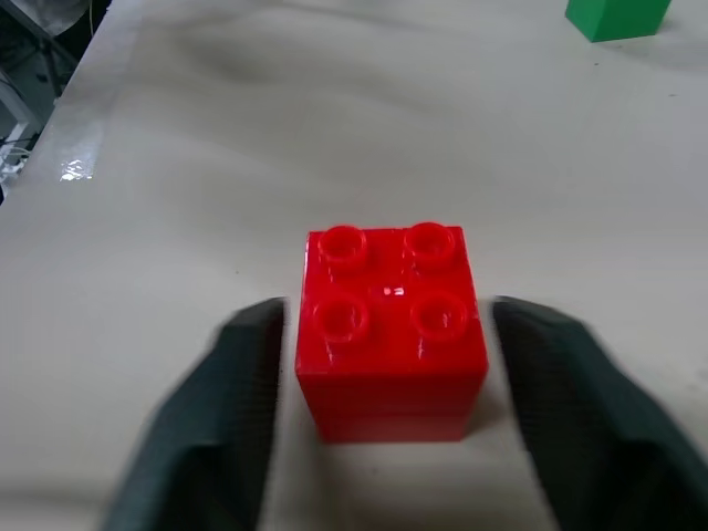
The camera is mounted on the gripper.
<question>Is point column 66, row 157 nearer the camera than point column 468, row 371, or is it the reverse? Answer in a sentence.</question>
<answer>Comparing how far point column 66, row 157 and point column 468, row 371 are from the camera, the nearer is point column 468, row 371.</answer>
<question>Of the red cube near column 393, row 315 and point column 498, row 316, which has the smaller depth? Answer in a sentence.</question>
<answer>Between the red cube near column 393, row 315 and point column 498, row 316, the one more in the foreground is the red cube near column 393, row 315.</answer>
<question>How far away does point column 354, row 366 sit from the point where this was shot? Answer in a sentence.</question>
<answer>Along the camera's viewing axis, point column 354, row 366 is 7 centimetres out.</answer>
<question>Which of point column 518, row 323 and point column 645, row 403 is at the front, depth-wise? Answer in a sentence.</question>
<answer>Looking at point column 518, row 323 and point column 645, row 403, the camera sits closer to point column 645, row 403.</answer>
<question>I'm wondering how far the red cube near column 393, row 315 is from point column 498, row 316. Answer in a sentence.</question>
<answer>The distance of point column 498, row 316 from the red cube near column 393, row 315 is about 3 centimetres.</answer>
<question>what depth is point column 665, row 374 at
Answer in a sentence.</question>
<answer>Point column 665, row 374 sits 10 centimetres from the camera.</answer>
